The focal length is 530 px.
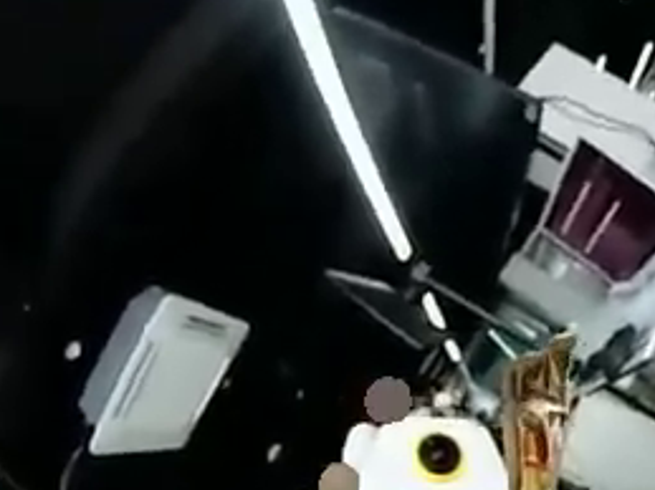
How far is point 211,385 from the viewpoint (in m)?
3.228

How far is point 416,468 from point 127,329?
2708mm

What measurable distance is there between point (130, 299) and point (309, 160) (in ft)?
4.419

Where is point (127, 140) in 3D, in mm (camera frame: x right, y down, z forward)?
(-949, -469, 2310)

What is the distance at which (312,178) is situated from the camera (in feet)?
11.171

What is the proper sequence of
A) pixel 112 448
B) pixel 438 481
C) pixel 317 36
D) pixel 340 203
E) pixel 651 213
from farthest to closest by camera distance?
pixel 340 203
pixel 112 448
pixel 317 36
pixel 651 213
pixel 438 481

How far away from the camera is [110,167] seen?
2.321 meters

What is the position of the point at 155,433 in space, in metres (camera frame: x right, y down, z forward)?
(-1.126, 1.061, 3.025)

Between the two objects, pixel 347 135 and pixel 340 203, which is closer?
pixel 347 135

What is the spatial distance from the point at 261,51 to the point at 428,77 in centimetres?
197.6

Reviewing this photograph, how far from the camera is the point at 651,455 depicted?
1.478 m

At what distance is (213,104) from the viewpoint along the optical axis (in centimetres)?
254.5

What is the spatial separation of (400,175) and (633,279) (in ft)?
1.880

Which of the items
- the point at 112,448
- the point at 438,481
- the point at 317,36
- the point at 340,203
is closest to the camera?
the point at 438,481

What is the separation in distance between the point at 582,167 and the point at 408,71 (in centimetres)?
32.1

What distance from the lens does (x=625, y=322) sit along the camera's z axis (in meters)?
0.800

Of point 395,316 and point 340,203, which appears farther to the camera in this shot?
point 340,203

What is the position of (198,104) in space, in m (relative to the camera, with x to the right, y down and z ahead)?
(-0.660, -0.655, 2.481)

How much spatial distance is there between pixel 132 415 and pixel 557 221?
2589mm

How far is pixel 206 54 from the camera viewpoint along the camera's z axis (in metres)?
2.324

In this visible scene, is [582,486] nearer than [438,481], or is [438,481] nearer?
[438,481]

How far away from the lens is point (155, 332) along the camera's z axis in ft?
8.637

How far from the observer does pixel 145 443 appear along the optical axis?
3.000 m
